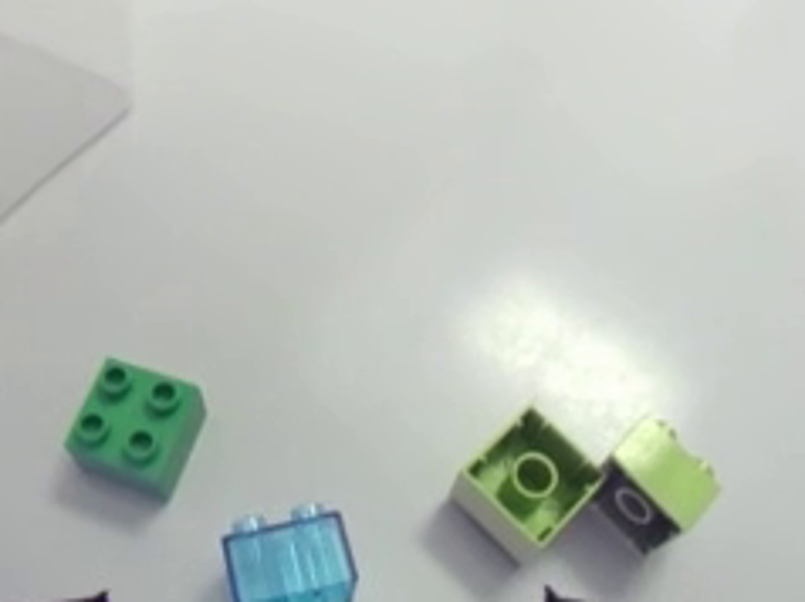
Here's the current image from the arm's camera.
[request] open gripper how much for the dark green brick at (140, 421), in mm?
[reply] It measures about 36 mm.
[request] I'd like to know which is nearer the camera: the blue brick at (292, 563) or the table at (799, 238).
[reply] It looks like the blue brick is nearer.
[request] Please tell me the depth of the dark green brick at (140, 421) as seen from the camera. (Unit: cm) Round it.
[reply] The dark green brick at (140, 421) sits about 22 cm away.
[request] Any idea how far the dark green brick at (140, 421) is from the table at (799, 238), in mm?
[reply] 274 mm
